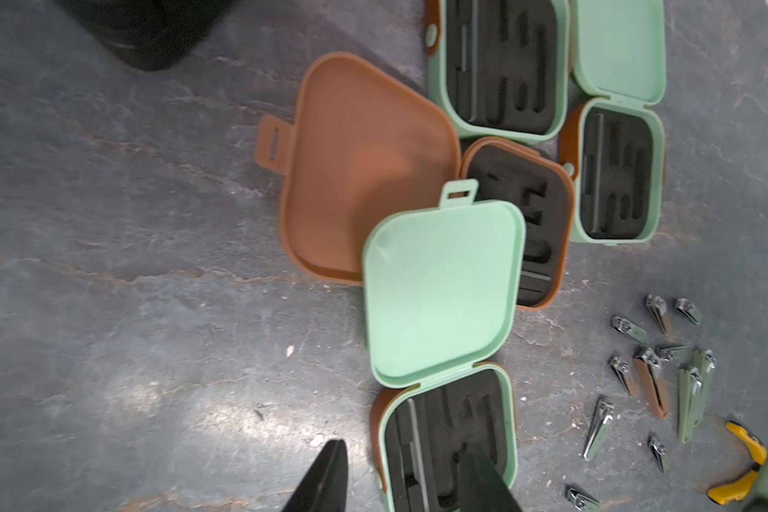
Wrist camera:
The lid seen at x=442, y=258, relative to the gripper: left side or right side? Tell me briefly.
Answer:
Right, as far as I can tell.
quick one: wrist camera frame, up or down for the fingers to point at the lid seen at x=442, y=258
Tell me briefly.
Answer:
Looks like up.
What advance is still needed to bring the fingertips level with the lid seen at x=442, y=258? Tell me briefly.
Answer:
11.2cm more.
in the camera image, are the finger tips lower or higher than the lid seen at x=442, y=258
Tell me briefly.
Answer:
The finger tips are lower in the camera image.
